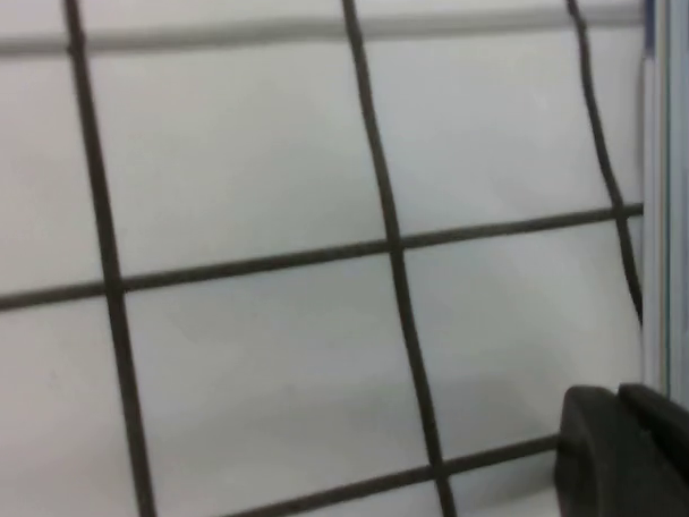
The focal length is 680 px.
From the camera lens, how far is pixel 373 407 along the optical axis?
5.55 inches

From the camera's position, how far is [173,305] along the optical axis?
13.6 centimetres

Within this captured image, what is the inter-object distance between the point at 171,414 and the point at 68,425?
1.8 centimetres

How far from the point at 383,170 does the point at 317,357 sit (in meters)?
0.044

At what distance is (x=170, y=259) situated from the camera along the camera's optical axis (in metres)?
0.138

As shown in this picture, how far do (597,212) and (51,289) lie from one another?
122 millimetres

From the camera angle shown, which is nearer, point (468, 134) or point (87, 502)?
point (87, 502)

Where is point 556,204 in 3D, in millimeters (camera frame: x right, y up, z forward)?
(50, 13, 162)

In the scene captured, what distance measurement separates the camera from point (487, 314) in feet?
0.497

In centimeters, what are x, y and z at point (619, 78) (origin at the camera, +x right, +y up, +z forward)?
(6.9, 4.5, 17.3)

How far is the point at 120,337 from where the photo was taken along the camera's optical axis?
132 mm

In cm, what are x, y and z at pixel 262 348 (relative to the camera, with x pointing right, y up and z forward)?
(-1.7, -1.8, 13.8)

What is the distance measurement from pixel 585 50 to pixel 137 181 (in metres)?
0.113

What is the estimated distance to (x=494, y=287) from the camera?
15.3cm

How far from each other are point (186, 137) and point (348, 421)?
68 millimetres

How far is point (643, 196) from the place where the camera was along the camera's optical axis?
16.7cm

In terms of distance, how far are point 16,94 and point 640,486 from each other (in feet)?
0.425

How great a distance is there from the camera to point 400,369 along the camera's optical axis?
0.144 metres

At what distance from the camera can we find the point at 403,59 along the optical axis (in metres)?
0.160
